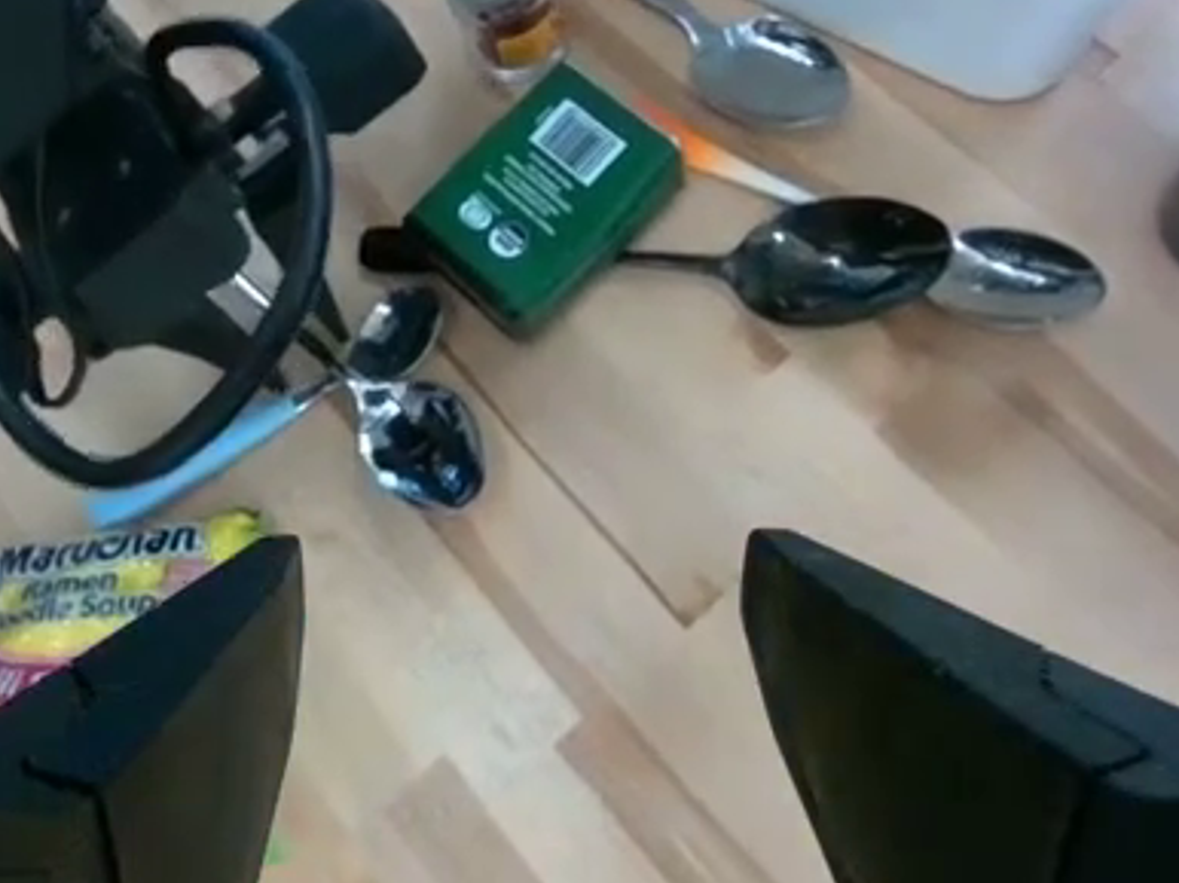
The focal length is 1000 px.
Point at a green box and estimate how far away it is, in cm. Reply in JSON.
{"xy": [566, 178], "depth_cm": 33.4}
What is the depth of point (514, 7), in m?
0.343
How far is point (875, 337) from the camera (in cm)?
32.6
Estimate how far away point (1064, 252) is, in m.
0.295
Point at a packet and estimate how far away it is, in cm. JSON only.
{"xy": [10, 609], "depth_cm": 34.5}
